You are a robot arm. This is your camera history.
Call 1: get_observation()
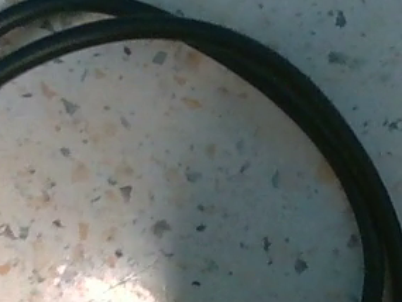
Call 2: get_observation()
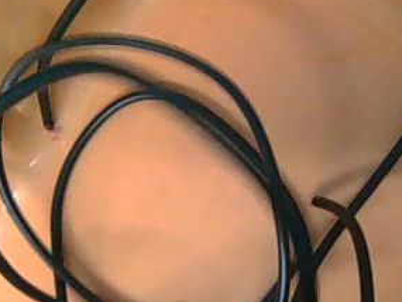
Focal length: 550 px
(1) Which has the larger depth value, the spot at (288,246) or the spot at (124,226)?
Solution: the spot at (124,226)
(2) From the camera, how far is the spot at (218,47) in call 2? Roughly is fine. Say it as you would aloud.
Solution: seventeen centimetres
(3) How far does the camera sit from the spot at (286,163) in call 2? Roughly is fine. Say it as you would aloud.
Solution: sixteen centimetres
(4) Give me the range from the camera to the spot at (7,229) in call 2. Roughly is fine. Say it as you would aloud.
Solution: nineteen centimetres
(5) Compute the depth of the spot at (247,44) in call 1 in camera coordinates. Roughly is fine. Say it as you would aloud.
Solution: eight centimetres
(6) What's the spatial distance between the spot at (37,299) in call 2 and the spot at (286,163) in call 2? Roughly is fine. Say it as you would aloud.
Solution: nine centimetres
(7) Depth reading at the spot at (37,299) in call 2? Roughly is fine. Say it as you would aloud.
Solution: eighteen centimetres
